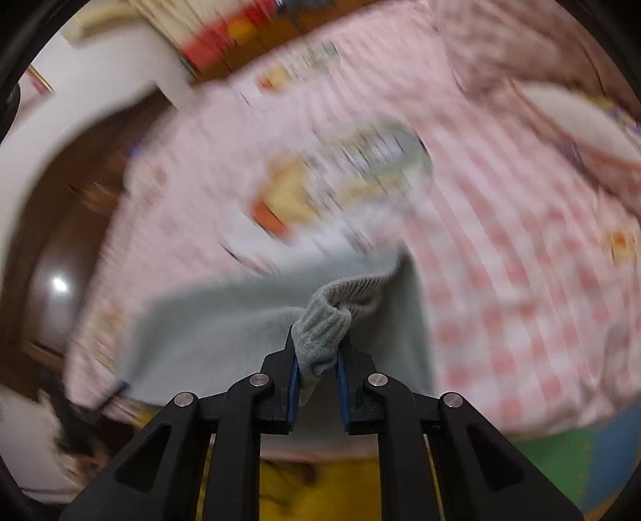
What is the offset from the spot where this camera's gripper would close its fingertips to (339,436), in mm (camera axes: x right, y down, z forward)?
(13, 96, 34)

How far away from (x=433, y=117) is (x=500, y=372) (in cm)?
31.7

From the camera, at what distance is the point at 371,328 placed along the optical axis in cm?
17.7

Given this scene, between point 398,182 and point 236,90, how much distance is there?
0.83m

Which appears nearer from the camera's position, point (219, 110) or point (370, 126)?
point (370, 126)

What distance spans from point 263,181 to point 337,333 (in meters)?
0.36

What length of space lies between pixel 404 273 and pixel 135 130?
168.1cm

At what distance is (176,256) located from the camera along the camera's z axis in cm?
45.0

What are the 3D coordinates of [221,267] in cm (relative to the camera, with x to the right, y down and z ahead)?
(-14.5, -0.3, 33.9)

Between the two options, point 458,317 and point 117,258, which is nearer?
point 458,317

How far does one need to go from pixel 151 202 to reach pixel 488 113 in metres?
0.99

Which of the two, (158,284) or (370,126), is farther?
(158,284)

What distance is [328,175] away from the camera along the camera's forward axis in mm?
320

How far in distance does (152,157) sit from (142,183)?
204 mm

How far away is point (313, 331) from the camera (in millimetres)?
103

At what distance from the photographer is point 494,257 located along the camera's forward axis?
0.547ft

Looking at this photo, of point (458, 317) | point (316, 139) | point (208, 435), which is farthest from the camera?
point (316, 139)

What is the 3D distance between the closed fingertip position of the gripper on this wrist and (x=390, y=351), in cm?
6.3

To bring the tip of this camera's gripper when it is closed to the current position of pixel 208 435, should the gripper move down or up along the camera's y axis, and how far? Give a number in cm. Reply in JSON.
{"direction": "down", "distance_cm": 2.0}

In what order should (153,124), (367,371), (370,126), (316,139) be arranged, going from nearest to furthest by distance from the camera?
(367,371)
(370,126)
(316,139)
(153,124)

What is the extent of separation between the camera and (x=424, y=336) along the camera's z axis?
16.2 centimetres

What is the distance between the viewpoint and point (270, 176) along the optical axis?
39.3 cm

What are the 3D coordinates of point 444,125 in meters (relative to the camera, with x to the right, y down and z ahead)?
(0.163, -0.191, 0.257)

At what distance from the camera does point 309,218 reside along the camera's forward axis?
0.30m

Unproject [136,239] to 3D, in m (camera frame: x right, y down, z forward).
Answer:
(-0.618, -0.098, 0.655)

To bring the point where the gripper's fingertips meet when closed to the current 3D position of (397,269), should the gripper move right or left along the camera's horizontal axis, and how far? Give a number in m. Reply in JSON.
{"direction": "right", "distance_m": 0.062}

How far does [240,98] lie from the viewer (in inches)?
26.28
